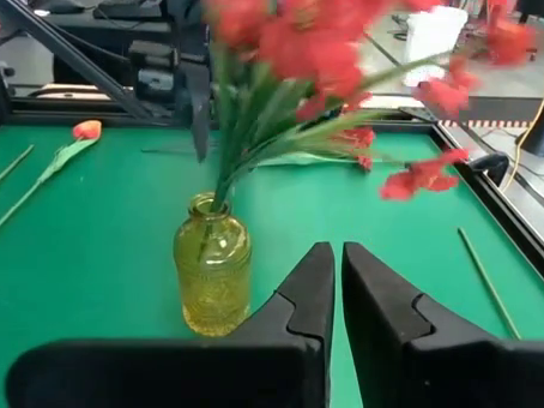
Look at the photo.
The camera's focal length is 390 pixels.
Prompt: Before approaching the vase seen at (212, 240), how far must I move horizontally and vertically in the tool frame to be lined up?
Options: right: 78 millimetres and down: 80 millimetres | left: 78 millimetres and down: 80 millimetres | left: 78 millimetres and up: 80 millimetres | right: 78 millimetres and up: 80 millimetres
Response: left: 78 millimetres and down: 80 millimetres

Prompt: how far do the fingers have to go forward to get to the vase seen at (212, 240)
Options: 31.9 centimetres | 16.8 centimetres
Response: 16.8 centimetres

